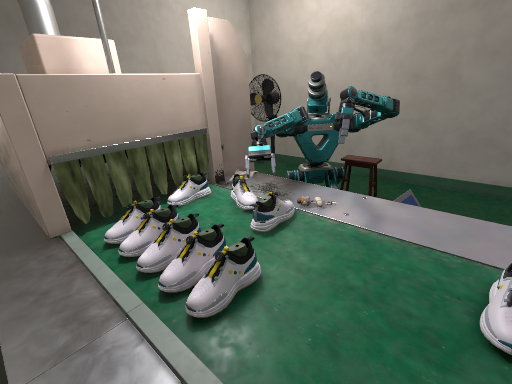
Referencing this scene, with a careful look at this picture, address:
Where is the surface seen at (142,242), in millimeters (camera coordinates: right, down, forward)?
(-352, 157, 809)

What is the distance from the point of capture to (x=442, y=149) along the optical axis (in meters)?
2.935

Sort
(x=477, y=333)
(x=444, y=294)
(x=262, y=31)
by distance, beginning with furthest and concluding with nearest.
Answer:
1. (x=262, y=31)
2. (x=444, y=294)
3. (x=477, y=333)

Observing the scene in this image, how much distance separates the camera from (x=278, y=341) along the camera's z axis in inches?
20.25

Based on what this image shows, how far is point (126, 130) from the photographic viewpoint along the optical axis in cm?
100.8

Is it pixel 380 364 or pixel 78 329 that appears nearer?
pixel 380 364

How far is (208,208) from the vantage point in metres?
1.116

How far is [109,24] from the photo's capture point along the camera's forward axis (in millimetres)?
2715

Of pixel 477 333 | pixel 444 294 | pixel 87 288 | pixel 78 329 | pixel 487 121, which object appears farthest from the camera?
pixel 487 121

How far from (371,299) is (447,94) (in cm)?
306.1

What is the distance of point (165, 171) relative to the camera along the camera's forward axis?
1161mm

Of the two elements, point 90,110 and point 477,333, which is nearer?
point 477,333

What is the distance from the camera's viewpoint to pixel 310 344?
0.505 meters

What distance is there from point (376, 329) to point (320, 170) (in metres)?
1.289

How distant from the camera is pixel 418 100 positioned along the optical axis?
115.80 inches

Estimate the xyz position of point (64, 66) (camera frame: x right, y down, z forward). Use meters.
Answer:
(-0.779, -0.511, 1.061)

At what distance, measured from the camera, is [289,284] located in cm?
66.0

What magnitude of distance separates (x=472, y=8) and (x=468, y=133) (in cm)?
116.1

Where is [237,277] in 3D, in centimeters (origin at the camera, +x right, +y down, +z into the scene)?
(-4.5, 20.8, 63.4)

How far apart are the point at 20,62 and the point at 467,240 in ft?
10.962

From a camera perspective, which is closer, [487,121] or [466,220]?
[466,220]

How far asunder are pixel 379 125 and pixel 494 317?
3.211 meters

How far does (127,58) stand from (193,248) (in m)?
3.040
